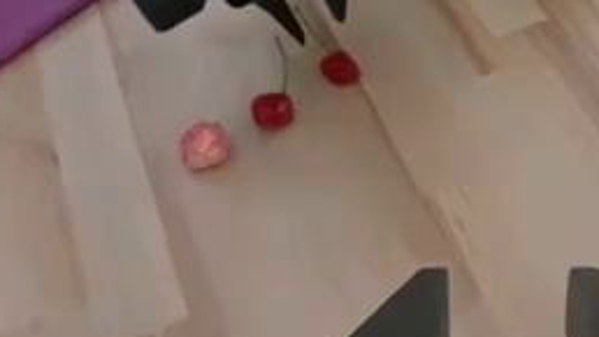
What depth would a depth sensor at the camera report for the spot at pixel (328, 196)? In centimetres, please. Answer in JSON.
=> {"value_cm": 43.5}
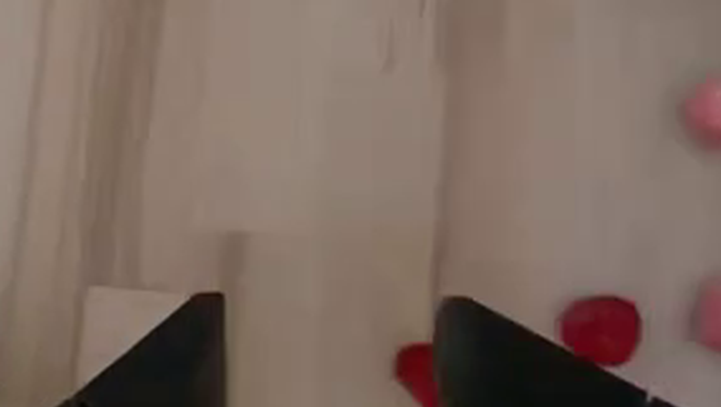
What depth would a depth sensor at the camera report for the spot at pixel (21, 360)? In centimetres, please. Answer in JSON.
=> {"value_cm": 31.5}
